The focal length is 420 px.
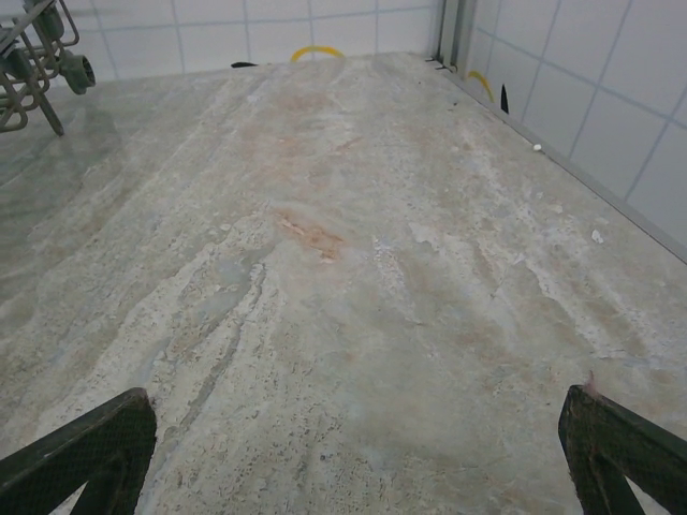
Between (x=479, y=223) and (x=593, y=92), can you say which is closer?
(x=479, y=223)

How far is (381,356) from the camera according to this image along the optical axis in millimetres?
174

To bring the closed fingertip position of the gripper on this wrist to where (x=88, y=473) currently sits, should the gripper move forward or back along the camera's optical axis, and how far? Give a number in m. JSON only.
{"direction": "back", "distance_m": 0.022}

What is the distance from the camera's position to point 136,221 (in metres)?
0.24

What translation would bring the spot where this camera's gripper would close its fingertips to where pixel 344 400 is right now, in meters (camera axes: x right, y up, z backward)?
(-0.003, -0.020, -0.065)

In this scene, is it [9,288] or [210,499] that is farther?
[9,288]

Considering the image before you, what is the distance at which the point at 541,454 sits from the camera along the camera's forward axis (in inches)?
5.66

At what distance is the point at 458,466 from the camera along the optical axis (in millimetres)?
141

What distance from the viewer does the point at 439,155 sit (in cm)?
29.9

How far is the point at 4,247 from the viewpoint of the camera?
228mm

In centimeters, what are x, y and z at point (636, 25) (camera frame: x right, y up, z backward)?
(20.6, 16.7, -29.7)

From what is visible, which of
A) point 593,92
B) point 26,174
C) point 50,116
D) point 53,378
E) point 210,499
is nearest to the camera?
point 210,499

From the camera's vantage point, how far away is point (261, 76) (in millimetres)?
421

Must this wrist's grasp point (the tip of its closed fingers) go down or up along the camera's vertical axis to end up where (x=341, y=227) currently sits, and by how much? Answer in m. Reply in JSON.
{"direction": "up", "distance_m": 0.052}

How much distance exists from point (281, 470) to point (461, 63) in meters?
0.51

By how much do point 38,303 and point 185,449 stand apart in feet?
0.37

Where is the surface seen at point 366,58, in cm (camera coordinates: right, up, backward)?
(2.1, 22.1, -46.2)

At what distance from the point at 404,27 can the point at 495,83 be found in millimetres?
133

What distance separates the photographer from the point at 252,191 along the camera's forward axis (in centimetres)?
26.7

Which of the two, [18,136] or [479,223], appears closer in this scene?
[479,223]

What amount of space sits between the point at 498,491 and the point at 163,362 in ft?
0.44

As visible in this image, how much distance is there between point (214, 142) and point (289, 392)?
0.22 metres

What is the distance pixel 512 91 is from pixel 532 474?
40.9cm

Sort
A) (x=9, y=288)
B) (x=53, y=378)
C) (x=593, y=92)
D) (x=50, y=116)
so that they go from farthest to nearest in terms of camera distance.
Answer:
(x=593, y=92)
(x=50, y=116)
(x=9, y=288)
(x=53, y=378)

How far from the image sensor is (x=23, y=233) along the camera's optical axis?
0.24m

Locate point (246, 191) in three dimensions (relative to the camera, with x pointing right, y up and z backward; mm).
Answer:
(-64, 42, -267)

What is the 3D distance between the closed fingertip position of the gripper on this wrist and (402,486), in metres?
0.06
